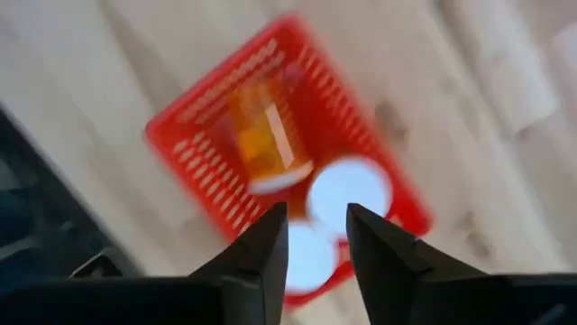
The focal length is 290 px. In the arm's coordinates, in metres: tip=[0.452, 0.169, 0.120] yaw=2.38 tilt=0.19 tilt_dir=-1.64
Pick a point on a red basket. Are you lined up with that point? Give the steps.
Red basket: pixel (288, 143)
Going straight down, the gripper lands at: (323, 175)
Error right in the image ≈ -0.022 m
Error up in the image ≈ 0.014 m
Image right, in the arm's axes = (cos(yaw), sin(yaw)) = (cos(2.38), sin(2.38)) = (-0.724, 0.690)
Image up, in the arm's axes = (-sin(yaw), cos(yaw)) = (-0.690, -0.724)
Move = error right × image right + error up × image up = -0.022 × (-0.724, 0.690) + 0.014 × (-0.690, -0.724) = (0.006, -0.025) m
Goal = tip + move = (0.452, 0.169) + (0.006, -0.025) = (0.458, 0.144) m
Length of the move = √(0.006² + (-0.025)²) = 0.026 m
Lined up (within 0.02 m)? 0.026 ≥ 0.02, so no
